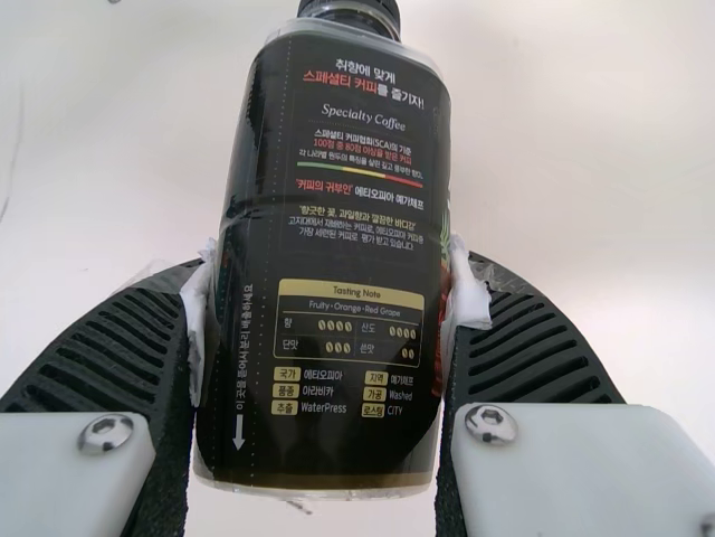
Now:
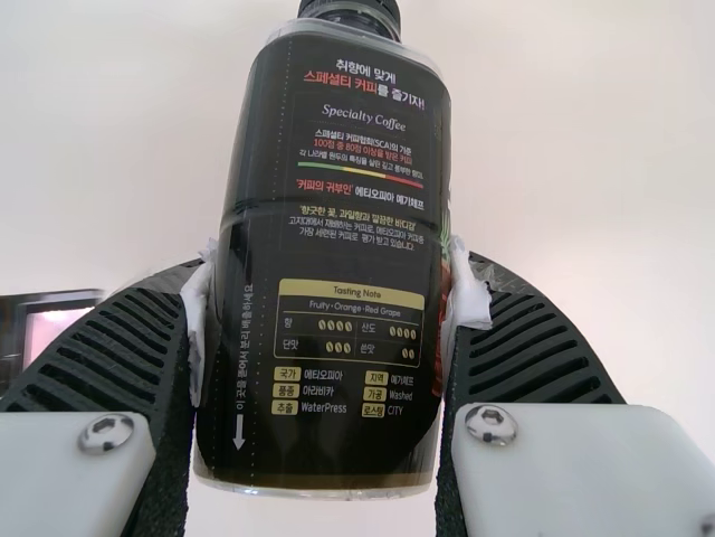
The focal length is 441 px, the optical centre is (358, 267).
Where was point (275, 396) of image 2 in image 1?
moved
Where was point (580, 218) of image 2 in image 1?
out of view
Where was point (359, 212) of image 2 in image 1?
moved
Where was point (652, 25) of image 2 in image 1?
out of view
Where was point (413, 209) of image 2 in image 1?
moved
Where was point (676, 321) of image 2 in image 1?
out of view
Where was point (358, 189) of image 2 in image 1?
moved
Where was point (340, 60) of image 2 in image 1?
moved
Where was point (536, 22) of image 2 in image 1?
out of view
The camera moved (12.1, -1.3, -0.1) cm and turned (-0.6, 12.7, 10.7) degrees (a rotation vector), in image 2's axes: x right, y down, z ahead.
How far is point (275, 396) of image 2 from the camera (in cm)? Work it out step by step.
Same point in image 1: it moved, so can't triangulate
Depth ≈ 8.6 cm
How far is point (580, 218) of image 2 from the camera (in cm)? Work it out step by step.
Same point in image 1: out of view, so can't triangulate
Depth ≈ 22.1 cm
